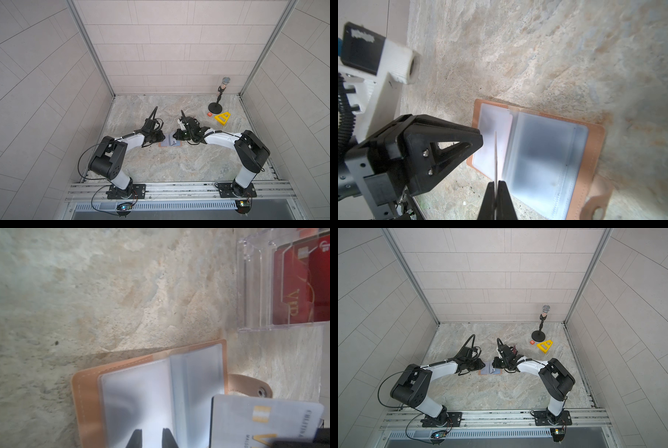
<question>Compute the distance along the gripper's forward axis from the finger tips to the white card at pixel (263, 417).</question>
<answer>1.4 cm.</answer>
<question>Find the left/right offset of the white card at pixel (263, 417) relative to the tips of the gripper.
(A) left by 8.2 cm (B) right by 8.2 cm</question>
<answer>B</answer>
